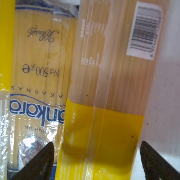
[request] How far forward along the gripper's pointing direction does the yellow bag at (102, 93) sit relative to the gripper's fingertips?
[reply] 16 mm
